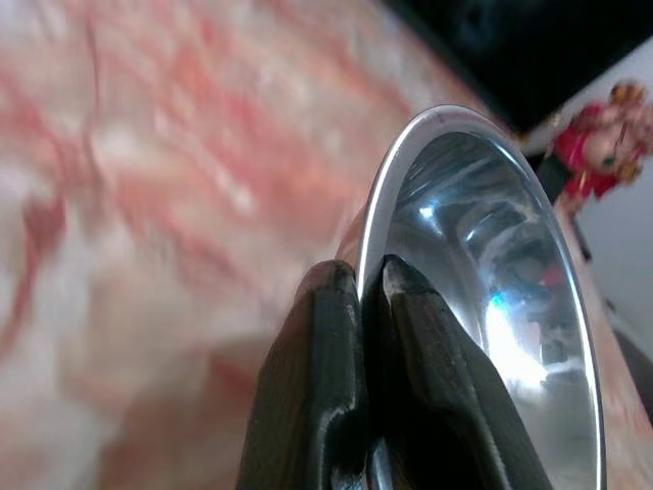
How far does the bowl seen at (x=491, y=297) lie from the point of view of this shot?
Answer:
approx. 18.8 cm
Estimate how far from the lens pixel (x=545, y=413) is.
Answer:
approx. 17.6 cm
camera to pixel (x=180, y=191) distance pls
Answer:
approx. 21.0 cm
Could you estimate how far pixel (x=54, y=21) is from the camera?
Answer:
approx. 21.1 cm
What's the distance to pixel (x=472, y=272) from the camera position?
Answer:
approx. 18.5 cm
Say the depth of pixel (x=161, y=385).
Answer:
approx. 15.6 cm
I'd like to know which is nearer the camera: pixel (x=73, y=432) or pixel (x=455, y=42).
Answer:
pixel (x=73, y=432)
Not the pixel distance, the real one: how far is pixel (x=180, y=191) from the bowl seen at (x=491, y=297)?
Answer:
approx. 15.9 cm
